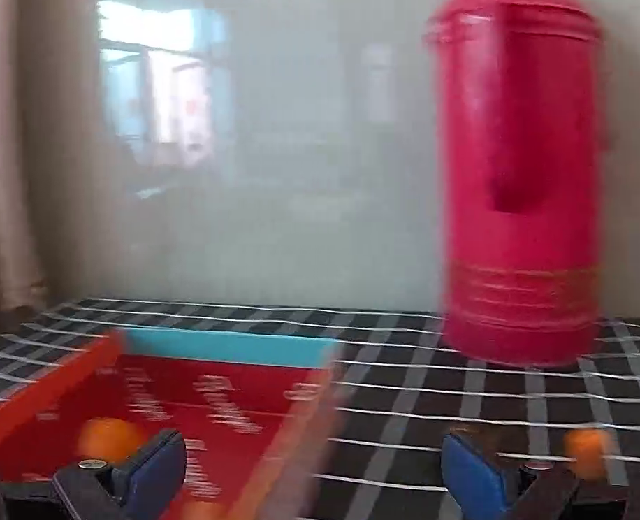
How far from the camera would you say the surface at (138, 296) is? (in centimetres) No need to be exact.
68 cm
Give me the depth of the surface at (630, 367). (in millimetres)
361 mm
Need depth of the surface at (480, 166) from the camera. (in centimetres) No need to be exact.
37 cm
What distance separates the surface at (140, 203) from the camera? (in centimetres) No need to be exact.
65 cm
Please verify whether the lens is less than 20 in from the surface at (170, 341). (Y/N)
Y
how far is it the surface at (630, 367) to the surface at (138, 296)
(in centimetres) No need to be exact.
59 cm
